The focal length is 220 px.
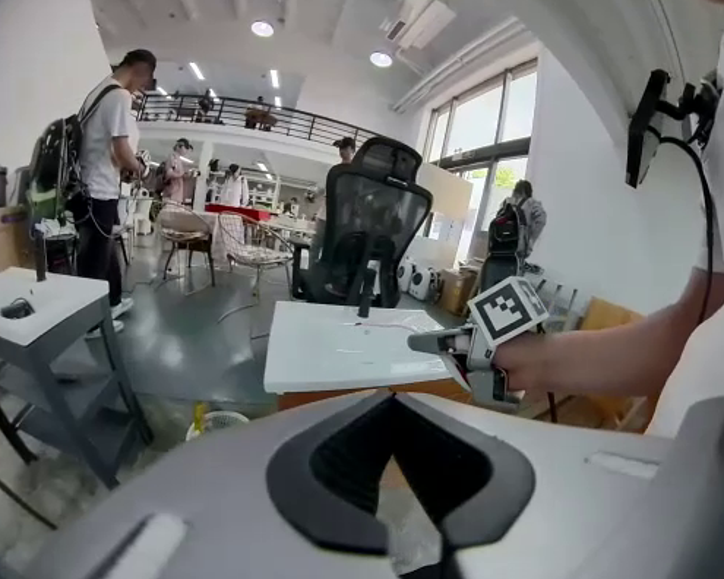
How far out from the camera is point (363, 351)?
0.589 m

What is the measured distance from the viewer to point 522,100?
2.350 meters

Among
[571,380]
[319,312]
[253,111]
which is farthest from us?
[253,111]

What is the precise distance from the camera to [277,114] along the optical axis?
486.2 cm

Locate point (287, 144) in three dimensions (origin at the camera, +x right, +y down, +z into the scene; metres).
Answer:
(-2.037, -3.782, 5.086)

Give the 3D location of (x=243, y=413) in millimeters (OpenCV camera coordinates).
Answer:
(-517, 527, 838)

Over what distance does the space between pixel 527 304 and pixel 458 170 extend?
482.0 cm

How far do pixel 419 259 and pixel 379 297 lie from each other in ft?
7.809

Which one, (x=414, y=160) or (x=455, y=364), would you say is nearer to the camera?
(x=455, y=364)

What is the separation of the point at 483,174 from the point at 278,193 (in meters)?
5.419

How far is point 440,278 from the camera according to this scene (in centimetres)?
282.2

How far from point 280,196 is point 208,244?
16.398 ft

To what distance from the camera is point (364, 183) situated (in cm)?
82.6

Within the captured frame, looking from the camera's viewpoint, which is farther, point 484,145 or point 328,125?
point 328,125

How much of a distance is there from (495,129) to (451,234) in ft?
7.260

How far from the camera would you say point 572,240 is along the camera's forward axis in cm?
170.3

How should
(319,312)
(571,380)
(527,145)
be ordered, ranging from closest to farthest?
(571,380) → (319,312) → (527,145)

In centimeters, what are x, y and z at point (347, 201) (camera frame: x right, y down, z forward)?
(-6.3, -35.6, 85.3)

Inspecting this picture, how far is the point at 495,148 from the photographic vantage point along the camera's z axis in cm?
296.0

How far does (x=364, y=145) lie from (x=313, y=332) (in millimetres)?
747

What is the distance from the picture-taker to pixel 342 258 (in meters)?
0.997

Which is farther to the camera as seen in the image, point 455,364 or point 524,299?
point 455,364

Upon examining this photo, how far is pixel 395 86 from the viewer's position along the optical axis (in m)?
4.911
